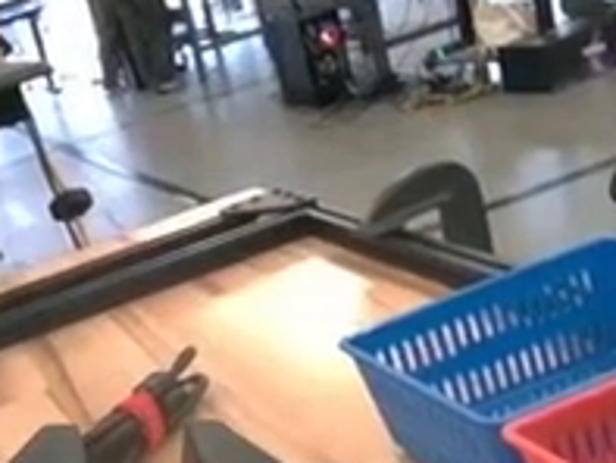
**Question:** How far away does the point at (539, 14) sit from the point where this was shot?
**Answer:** 4.805 metres

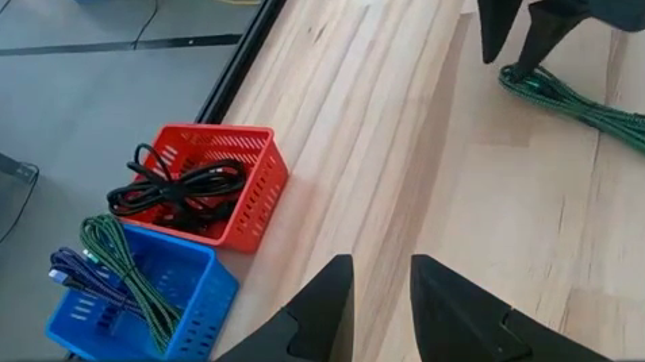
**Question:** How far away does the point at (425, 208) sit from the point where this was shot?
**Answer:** 0.349 metres

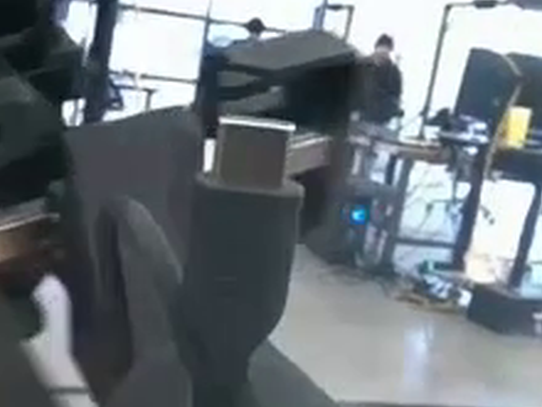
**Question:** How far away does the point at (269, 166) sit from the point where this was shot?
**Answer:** 0.091 metres

